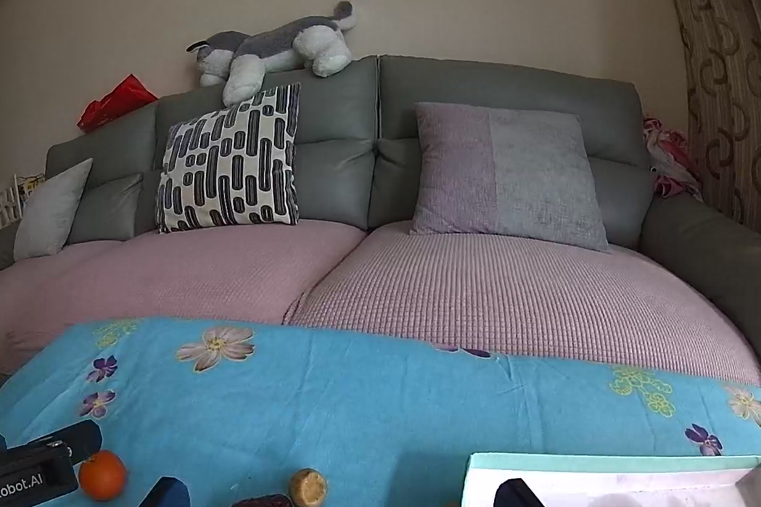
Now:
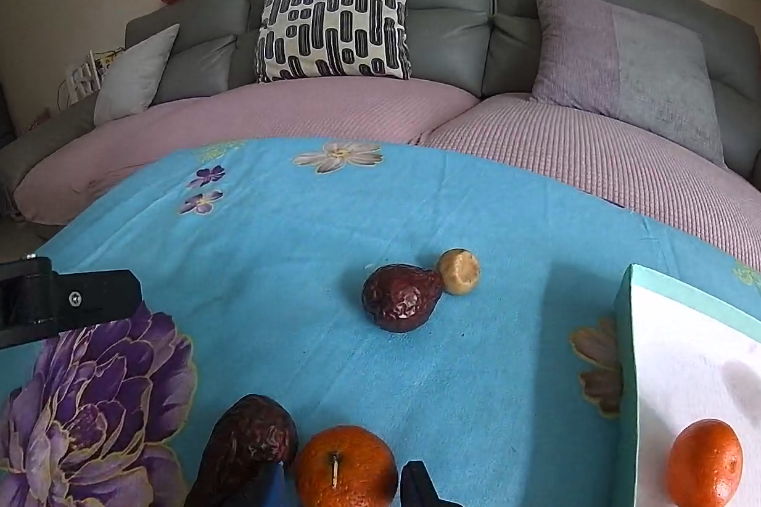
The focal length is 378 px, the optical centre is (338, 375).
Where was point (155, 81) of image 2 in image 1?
[68, 219]
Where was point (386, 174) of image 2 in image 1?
[255, 371]
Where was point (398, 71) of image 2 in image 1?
[285, 217]
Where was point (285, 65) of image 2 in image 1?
[182, 216]
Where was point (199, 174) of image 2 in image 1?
[96, 365]
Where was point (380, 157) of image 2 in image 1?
[252, 348]
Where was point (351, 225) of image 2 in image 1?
[220, 439]
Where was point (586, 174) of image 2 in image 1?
[455, 322]
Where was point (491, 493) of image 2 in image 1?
out of view
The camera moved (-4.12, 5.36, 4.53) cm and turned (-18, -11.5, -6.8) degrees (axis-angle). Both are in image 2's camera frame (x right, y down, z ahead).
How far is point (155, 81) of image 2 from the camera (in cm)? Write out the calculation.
Same point in image 1: (68, 219)
Lens distortion: too large to triangulate
Estimated depth ~ 91.1 cm
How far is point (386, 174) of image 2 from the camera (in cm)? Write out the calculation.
Same point in image 1: (255, 371)
Lens distortion: too large to triangulate
Estimated depth ~ 28.6 cm
